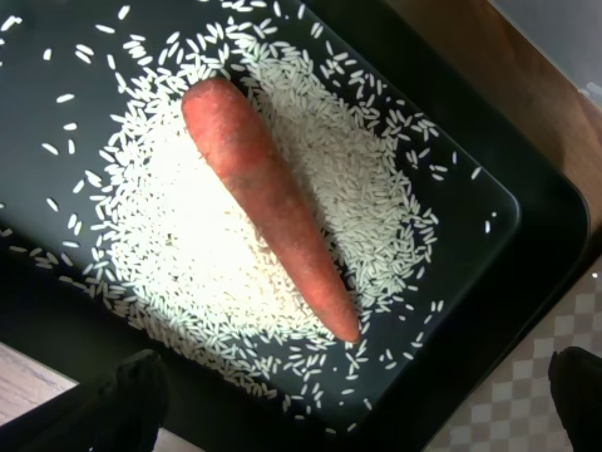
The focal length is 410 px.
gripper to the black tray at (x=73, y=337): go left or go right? left
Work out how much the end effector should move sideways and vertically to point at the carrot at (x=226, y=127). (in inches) 2.0 inches to the left, 1.5 inches up
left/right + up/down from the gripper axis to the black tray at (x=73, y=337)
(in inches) 4.6 inches to the left, 1.7 inches down
